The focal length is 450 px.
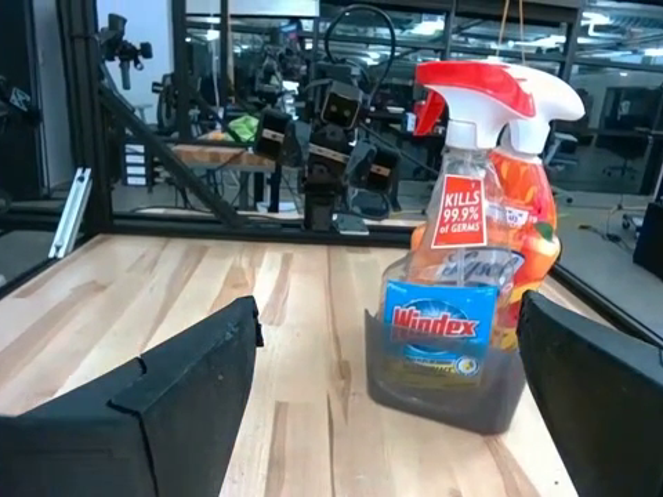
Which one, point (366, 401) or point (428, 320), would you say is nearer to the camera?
point (428, 320)

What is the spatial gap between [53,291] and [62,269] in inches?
2.78

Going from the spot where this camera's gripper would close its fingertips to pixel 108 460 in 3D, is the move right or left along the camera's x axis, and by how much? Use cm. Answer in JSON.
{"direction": "left", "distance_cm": 4.2}

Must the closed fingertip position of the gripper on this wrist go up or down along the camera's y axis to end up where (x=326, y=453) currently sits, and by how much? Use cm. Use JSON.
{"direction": "down", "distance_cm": 13.4}

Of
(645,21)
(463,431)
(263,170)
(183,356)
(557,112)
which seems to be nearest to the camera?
(183,356)

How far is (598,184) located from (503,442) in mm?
5482

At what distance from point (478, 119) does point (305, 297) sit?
340 millimetres

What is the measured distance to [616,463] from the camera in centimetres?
7.1

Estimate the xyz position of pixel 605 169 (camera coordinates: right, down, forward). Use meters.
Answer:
(3.082, -0.893, 4.874)

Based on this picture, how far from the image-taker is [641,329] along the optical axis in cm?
51.2

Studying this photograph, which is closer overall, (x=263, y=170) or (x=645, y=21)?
(x=263, y=170)

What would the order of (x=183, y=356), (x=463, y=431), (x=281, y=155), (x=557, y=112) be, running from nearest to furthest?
(x=183, y=356) → (x=557, y=112) → (x=463, y=431) → (x=281, y=155)

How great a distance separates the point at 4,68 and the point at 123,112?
3.414 meters

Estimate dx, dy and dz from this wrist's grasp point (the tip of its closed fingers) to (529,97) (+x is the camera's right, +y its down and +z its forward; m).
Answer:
(0.111, -0.116, 0.174)

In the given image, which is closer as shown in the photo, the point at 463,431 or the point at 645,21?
the point at 463,431

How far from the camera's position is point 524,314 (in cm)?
10.1

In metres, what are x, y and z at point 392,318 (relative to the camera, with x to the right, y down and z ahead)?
(0.049, 0.055, 0.354)

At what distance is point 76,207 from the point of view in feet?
2.245

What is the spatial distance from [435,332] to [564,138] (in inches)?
206.61

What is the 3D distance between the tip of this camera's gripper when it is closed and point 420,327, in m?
0.244

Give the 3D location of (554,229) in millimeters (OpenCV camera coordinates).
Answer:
(178, -15, 349)

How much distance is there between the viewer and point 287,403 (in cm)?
38.3

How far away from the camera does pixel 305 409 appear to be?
37.7 centimetres

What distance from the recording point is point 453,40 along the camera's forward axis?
4.509 metres

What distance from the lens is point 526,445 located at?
344 mm

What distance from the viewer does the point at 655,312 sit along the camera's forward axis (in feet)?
8.041

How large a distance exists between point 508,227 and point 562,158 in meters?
5.258
